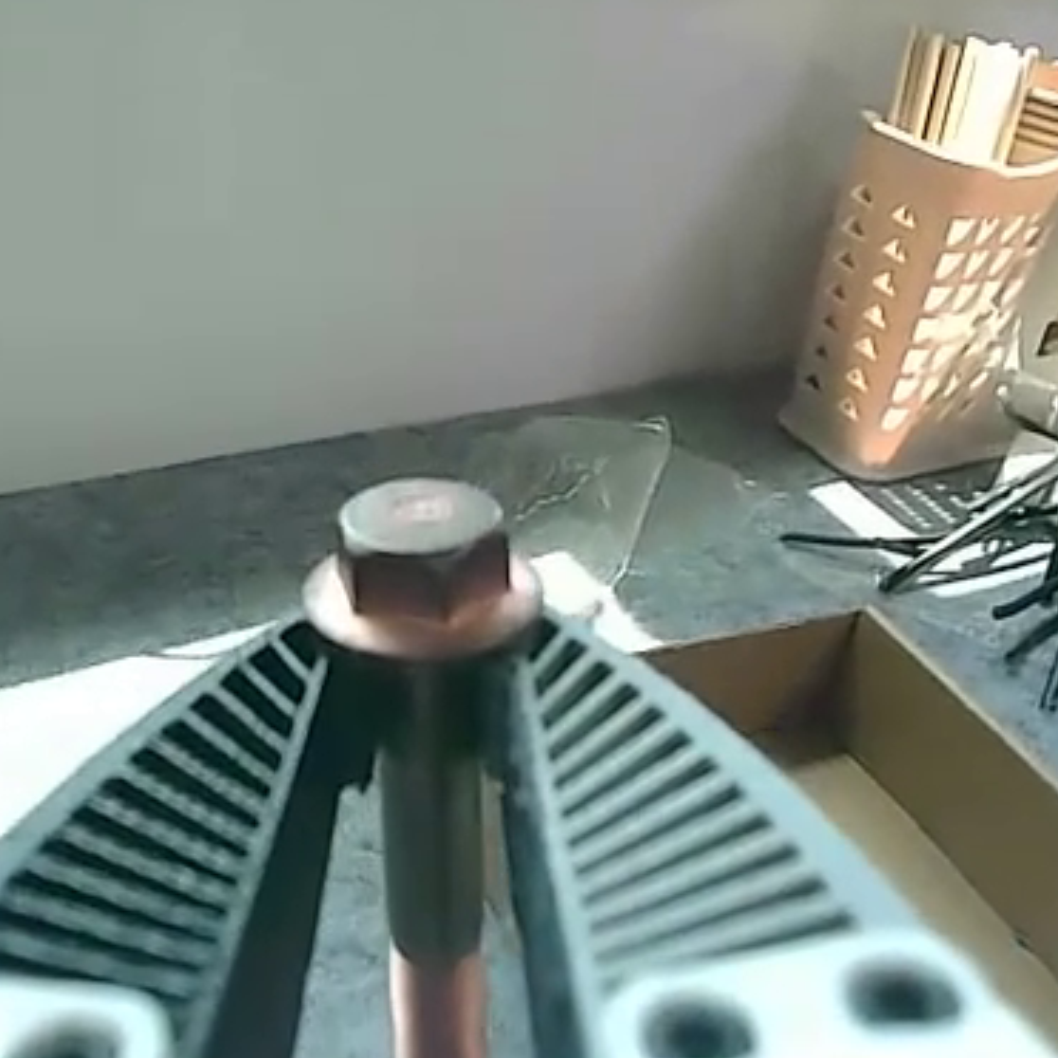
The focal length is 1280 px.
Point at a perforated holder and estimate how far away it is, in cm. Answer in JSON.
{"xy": [934, 234], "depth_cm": 55.0}
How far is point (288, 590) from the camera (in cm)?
47.6
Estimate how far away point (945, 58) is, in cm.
57.8
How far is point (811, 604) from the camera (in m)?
0.514
